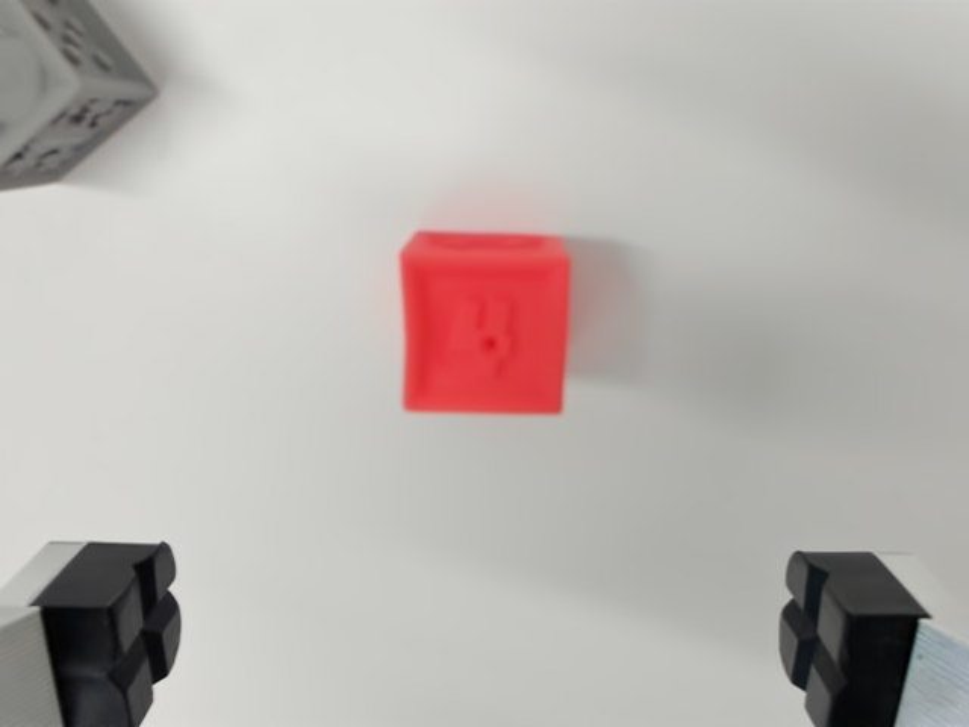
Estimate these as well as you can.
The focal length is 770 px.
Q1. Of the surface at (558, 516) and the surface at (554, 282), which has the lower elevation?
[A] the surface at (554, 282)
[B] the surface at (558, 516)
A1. B

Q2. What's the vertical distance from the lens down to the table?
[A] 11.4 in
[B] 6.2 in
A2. A

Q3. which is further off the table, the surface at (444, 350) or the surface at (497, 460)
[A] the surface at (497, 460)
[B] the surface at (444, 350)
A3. B

